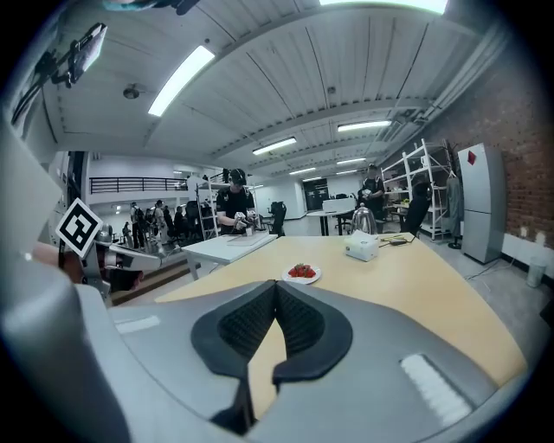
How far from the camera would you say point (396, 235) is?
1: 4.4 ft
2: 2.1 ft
2: 2.1 ft
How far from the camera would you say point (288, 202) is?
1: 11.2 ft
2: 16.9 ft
2: 16.9 ft
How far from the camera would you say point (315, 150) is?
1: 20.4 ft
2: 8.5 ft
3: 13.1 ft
3: 13.1 ft
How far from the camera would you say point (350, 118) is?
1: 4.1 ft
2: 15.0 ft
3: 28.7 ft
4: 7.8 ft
4: 7.8 ft
